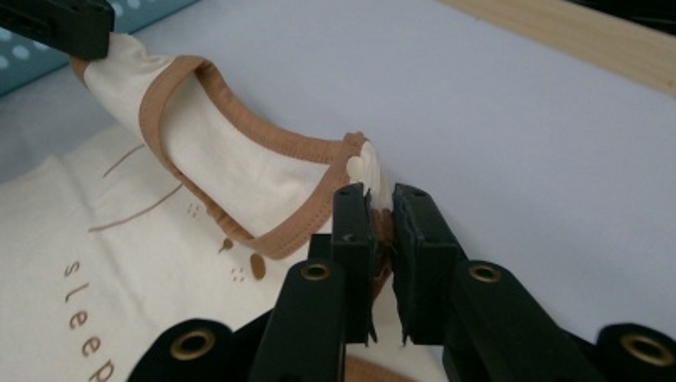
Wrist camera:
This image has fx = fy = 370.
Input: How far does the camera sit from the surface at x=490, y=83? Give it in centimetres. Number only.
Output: 23.2
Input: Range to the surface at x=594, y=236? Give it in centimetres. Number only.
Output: 16.6
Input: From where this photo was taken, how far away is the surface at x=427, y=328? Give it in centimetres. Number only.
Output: 7.5
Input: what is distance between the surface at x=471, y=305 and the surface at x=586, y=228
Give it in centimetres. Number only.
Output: 14.4
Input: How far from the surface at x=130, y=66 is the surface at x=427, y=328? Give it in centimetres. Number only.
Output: 17.5
